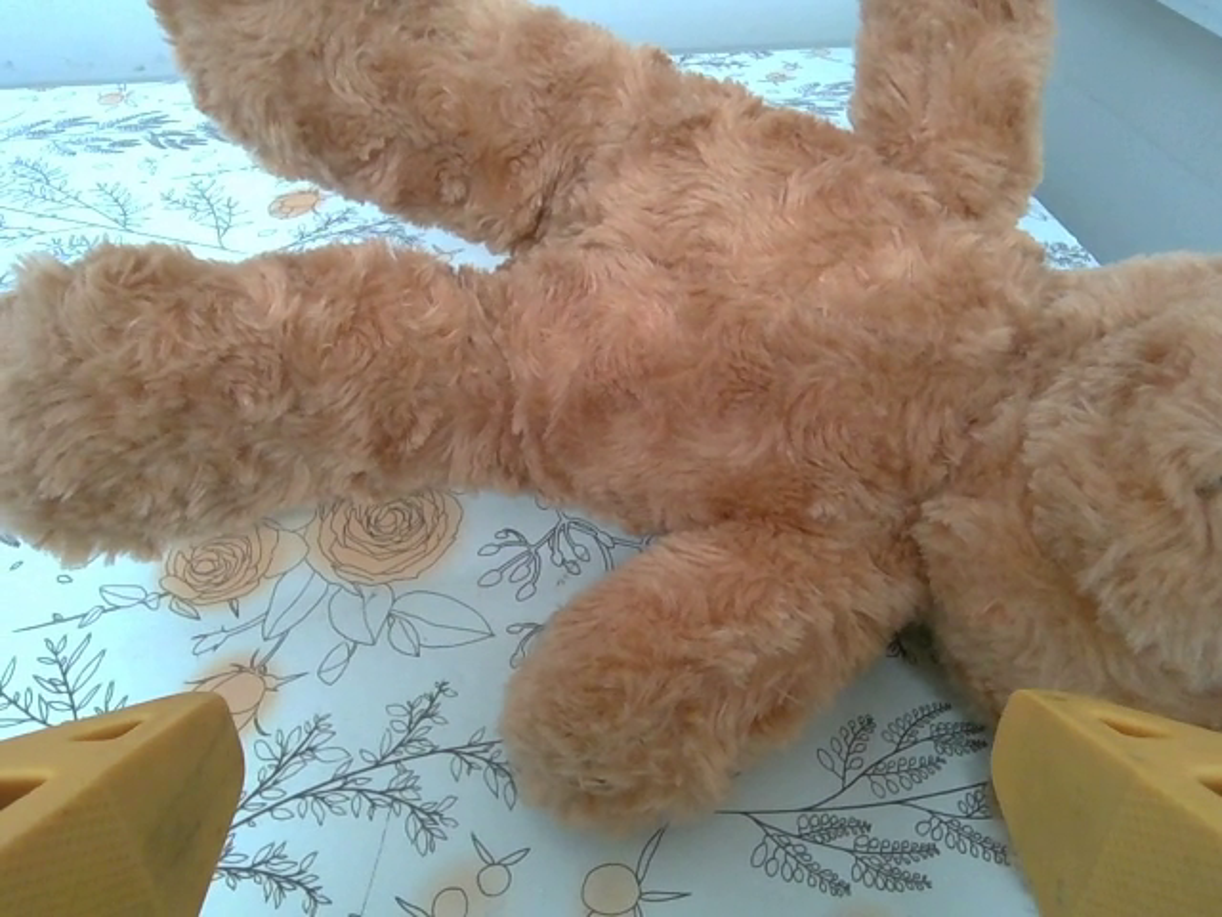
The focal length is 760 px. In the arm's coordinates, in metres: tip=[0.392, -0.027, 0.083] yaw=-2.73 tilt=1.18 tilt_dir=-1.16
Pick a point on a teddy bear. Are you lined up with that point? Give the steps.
Teddy bear: pixel (774, 339)
Where the gripper would land if lowered straight down: (614, 870)
Gap right in the picture ≈ 0.029 m
Gap up in the picture ≈ 0.075 m
Picture right, in the arm's axes = (cos(yaw), sin(yaw)) = (cos(-2.73), sin(-2.73)) = (-0.916, -0.400)
Picture up, in the arm's axes = (-sin(yaw), cos(yaw)) = (0.400, -0.916)
Move = gap right * picture right + gap up * picture up = 0.029 * (-0.916, -0.400) + 0.075 * (0.400, -0.916) = (0.003, -0.080) m
Goal = tip + move = (0.392, -0.027) + (0.003, -0.080) = (0.395, -0.107) m
Distance to move = sqrt(0.003^2 + (-0.080)^2) = 0.080 m
Lined up (within 0.02 m)? 0.080 >= 0.02, so no
